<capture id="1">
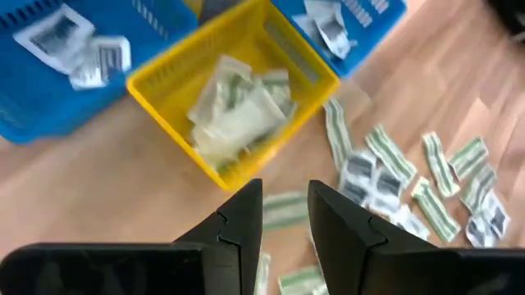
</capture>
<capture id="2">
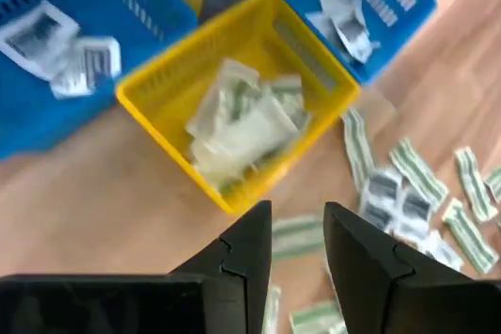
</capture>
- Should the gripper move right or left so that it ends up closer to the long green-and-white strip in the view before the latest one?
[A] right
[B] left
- A
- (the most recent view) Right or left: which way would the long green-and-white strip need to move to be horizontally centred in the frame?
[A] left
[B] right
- A
